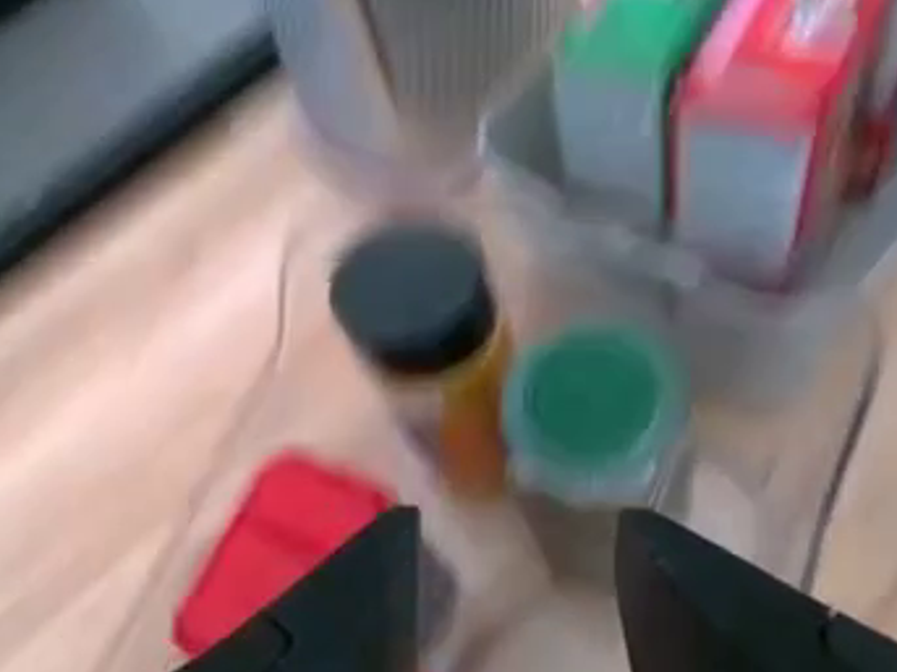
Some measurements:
**To list the red packet at pixel <283, 534> ahead of the green-capped jar at pixel <594, 398> when naming things across the image from one edge to the other, which edge, right or left, do you begin at?**
left

**If you're looking at the dark-capped jar at pixel <419, 320> in the image and want to look at the green-capped jar at pixel <594, 398> next, which way do you shift your gaze, left or right?**
right

**If you had to nudge the red packet at pixel <283, 534> out of the gripper's reach, which direction, right or left, in the camera frame would you nudge it?**
left

